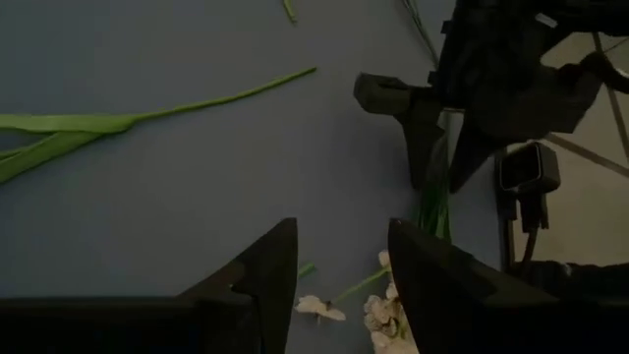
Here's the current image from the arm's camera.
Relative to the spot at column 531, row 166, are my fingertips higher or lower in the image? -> lower
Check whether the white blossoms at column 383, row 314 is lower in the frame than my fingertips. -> yes
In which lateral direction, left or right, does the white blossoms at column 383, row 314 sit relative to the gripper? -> right
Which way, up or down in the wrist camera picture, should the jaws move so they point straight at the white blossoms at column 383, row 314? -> down
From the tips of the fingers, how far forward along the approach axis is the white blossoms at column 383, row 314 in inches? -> 3.7 inches
